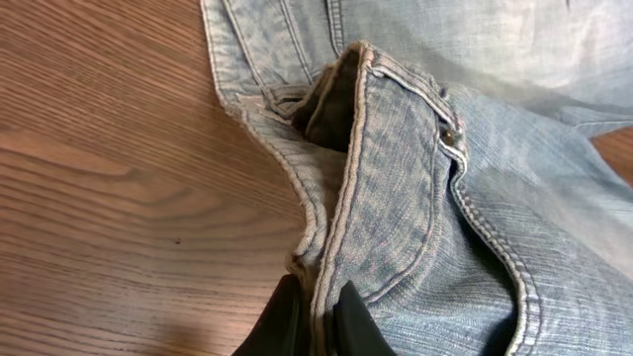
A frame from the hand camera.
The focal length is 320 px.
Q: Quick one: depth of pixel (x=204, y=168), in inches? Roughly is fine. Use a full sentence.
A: In this image, the depth of pixel (x=204, y=168) is roughly 10 inches.
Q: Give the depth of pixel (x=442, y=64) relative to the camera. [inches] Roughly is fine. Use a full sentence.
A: The distance from the camera to pixel (x=442, y=64) is 12 inches.
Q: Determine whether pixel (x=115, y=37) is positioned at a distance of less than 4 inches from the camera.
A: No.
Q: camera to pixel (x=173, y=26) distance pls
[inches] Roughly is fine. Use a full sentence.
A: The distance between the lens and pixel (x=173, y=26) is 9 inches.
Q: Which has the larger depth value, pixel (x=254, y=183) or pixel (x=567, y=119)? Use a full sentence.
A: Ranking pixel (x=254, y=183) and pixel (x=567, y=119) by depth, the farther comes out as pixel (x=567, y=119).
